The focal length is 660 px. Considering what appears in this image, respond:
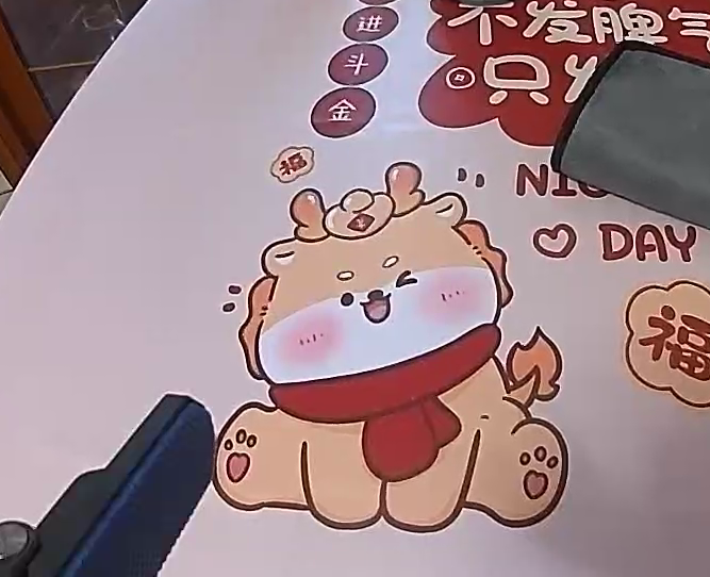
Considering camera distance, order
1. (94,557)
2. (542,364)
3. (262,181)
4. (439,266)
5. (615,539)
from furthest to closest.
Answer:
(262,181) → (439,266) → (542,364) → (615,539) → (94,557)

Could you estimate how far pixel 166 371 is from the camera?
0.435 metres

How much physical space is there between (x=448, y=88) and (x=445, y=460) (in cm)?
32.7

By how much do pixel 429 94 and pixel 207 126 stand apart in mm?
203

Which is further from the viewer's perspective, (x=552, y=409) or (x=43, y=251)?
(x=43, y=251)

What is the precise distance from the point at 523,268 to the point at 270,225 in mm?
190

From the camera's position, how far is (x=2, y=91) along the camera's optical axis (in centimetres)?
125.5

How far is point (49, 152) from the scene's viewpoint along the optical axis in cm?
59.8

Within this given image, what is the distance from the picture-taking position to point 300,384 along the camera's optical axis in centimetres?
41.3

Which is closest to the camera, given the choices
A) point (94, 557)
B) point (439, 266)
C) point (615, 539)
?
point (94, 557)

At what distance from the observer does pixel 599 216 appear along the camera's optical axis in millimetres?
443

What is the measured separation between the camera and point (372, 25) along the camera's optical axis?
2.040 ft

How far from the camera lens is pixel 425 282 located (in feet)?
1.439

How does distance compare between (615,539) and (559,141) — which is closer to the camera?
(615,539)

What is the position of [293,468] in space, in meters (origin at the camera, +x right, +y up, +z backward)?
(-0.039, -0.108, -0.382)

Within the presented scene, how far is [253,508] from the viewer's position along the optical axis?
0.372m

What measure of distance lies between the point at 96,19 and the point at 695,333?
3.760 feet

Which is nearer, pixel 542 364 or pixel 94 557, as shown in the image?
pixel 94 557

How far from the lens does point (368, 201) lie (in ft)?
1.599

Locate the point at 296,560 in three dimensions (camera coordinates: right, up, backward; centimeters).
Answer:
(-3.8, -15.4, -35.0)

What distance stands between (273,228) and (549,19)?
34.7cm

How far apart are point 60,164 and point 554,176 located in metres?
0.454

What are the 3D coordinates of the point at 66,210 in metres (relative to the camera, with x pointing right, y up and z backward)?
(-0.261, 0.062, -0.546)
